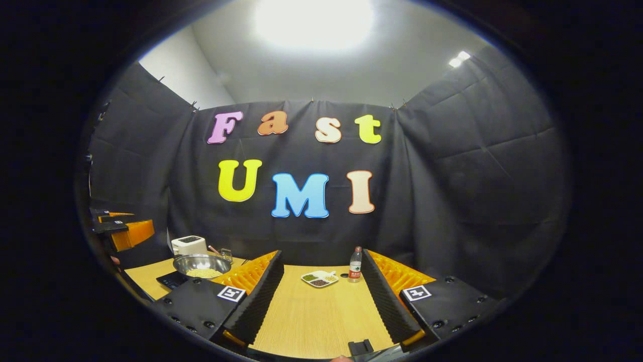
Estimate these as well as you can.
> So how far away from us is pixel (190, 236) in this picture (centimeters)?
69 cm
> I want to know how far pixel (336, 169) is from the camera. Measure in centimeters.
105 cm
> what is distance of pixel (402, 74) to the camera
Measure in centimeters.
179 cm
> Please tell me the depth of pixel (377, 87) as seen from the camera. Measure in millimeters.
2196 mm
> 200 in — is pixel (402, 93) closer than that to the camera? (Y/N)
Y
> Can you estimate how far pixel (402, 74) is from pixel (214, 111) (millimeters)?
2701 mm
